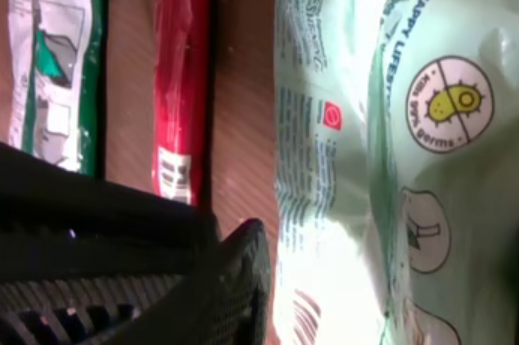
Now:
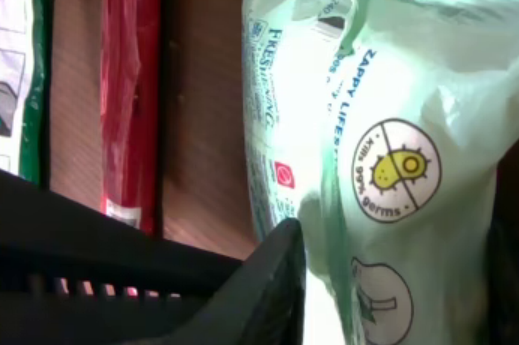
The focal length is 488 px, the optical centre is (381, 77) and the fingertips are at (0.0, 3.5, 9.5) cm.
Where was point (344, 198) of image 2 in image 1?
[395, 133]
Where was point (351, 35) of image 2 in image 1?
out of view
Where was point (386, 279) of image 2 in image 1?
[431, 207]
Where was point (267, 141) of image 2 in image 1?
[318, 84]
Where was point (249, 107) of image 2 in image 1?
[294, 52]
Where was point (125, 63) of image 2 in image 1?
[177, 15]
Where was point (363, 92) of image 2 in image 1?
[419, 32]
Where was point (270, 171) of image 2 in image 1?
[317, 113]
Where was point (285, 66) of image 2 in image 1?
[332, 11]
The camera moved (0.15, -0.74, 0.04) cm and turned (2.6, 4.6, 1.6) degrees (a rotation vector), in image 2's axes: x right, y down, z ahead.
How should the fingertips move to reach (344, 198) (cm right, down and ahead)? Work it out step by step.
Match in image 1: (395, 133)
Lens distortion: small
With the camera's turn undone = (395, 133) rotated by (-2.6, -4.6, -1.6) degrees = (358, 156)
Parallax in y = 156 - 198 = -42 px
Pixels from centre = 156 - 77 = 79 px
Depth = (focal length * move down - pixels from centre * move ahead) / parallax = (488 * (-0.74) - 79 * 0.04) / (-42) = (-361.12 - 3.16) / (-42) = -364.28 / (-42) = 8.7 cm
Right of the camera = (x - centre x) * depth / focal length = (344 - 381) * 8.7 / 488 = -0.7 cm
Down from the camera = (y - centre y) * depth / focal length = (198 - 77) * 8.7 / 488 = 2.2 cm
From the fingertips = (right, down, depth) - fingertips = (-0.7, 2.2, 8.7) - (0.0, 3.5, 9.5) = (-0.7, -1.3, -0.8) cm
Would the fingertips close on that exact spot? maybe
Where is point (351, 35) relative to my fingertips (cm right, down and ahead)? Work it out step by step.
Match in image 1: out of view, so can't triangulate
Estimated depth ≈ 9.1 cm
Right of the camera = (x - centre x) * depth / focal length = (351 - 381) * 9.1 / 488 = -0.6 cm
Down from the camera = (y - centre y) * depth / focal length = (35 - 77) * 9.1 / 488 = -0.8 cm
From the fingertips = (right, down, depth) - fingertips = (-0.6, -0.8, 9.1) - (0.0, 3.5, 9.5) = (-0.6, -4.3, -0.4) cm
Would the fingertips close on that exact spot? no
